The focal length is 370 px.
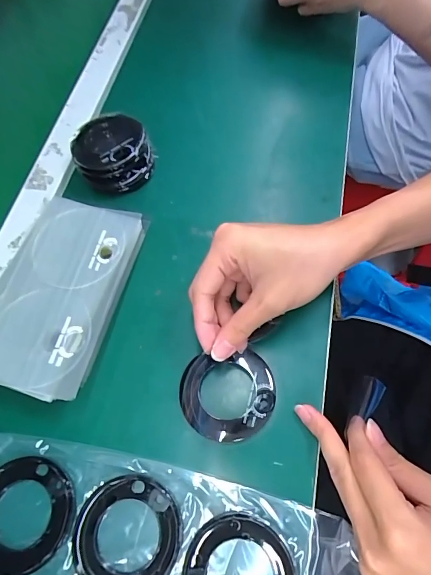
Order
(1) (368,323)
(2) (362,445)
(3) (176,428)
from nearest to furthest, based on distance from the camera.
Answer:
(2) (362,445) < (3) (176,428) < (1) (368,323)

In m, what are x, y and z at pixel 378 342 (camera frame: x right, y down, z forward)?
(0.204, 0.069, 0.453)

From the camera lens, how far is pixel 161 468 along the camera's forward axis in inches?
11.04

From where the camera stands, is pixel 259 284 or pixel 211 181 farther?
pixel 211 181

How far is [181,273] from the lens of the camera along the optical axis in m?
0.360

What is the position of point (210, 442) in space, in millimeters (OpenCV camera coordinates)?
(-4, 124, 289)

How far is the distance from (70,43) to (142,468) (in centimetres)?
126.6

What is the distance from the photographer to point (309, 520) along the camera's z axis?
0.258 m

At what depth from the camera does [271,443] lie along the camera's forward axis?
287 mm

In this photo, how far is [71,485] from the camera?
28.1 cm

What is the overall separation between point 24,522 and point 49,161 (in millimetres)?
356

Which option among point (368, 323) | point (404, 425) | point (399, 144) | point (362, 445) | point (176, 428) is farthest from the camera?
point (399, 144)

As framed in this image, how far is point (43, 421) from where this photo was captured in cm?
30.4

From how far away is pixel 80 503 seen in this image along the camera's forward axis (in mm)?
275

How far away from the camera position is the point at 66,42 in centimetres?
112.4

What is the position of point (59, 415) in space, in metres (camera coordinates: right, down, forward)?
(-0.130, 0.107, 0.307)

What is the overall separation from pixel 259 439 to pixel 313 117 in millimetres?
371

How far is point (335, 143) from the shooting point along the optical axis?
418 millimetres

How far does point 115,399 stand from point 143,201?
206 mm

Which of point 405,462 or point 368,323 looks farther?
point 368,323

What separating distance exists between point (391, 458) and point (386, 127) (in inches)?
20.63

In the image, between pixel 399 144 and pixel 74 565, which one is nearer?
pixel 74 565

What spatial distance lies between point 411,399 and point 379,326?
0.099m
